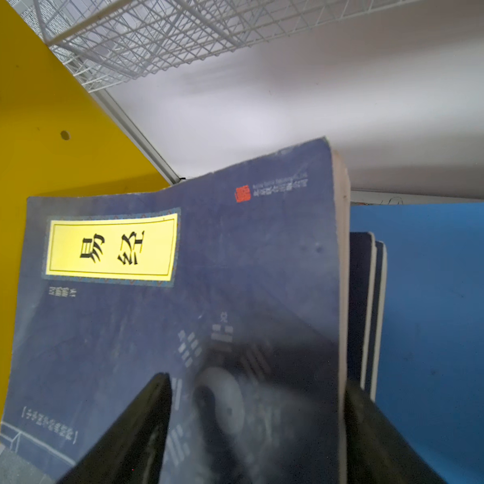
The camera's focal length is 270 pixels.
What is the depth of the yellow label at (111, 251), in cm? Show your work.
Real size ≈ 2.9 cm
Endpoints: (111, 278), (112, 219)
Size in pixels = √((112 - 111)² + (278 - 219)²) = 59 px
Distance from the camera = focal length · real size / size in pixels = 270 · 2.9 / 59 = 13.3 cm
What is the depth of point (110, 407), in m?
0.117
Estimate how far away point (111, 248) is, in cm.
14.0
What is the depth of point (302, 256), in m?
0.084
